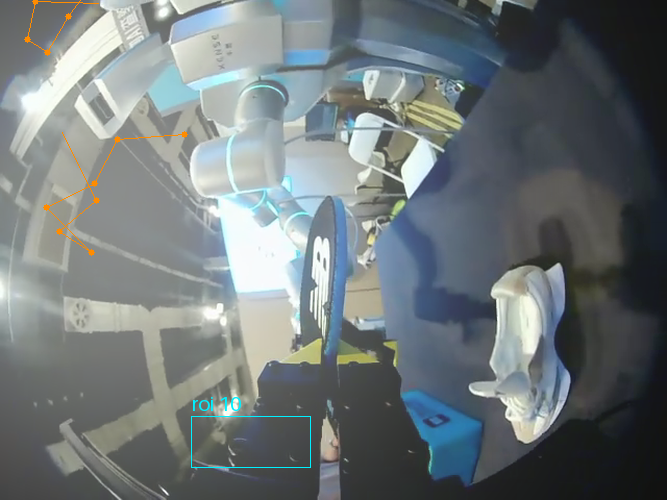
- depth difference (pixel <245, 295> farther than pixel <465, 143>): 6.1 feet
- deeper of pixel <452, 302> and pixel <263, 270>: pixel <263, 270>
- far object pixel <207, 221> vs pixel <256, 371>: pixel <207, 221>
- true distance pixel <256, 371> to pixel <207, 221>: 14.9 feet
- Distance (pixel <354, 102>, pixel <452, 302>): 8.8 feet
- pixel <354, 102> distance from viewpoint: 7.4 feet
